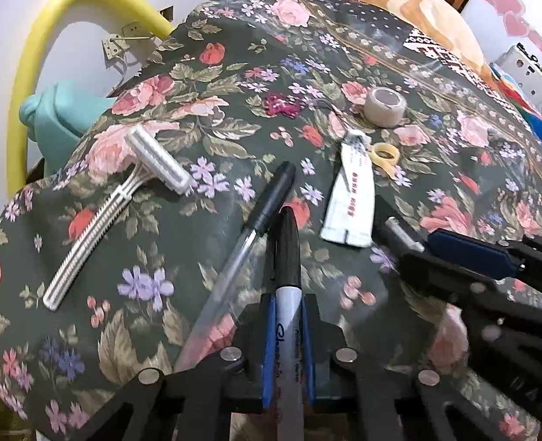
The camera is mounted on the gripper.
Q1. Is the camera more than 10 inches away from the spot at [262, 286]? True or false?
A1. false

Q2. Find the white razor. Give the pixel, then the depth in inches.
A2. [124, 199], 5 inches

